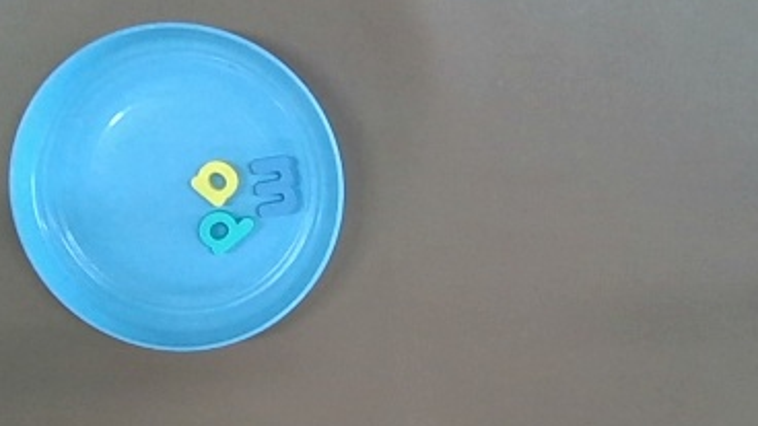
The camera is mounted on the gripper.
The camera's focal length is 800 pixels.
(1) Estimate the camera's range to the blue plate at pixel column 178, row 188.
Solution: 49.4 cm.
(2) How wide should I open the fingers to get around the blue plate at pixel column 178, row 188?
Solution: 19.6 cm.
